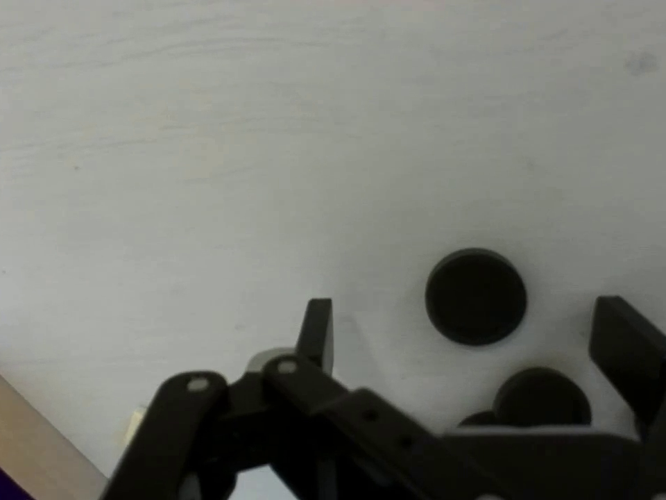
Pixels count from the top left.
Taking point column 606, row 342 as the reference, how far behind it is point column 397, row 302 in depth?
23 millimeters.
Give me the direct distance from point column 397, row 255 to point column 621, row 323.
69 millimeters.
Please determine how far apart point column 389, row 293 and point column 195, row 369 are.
81 millimeters.
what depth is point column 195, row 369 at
195 millimeters.
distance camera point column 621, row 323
137 millimeters.
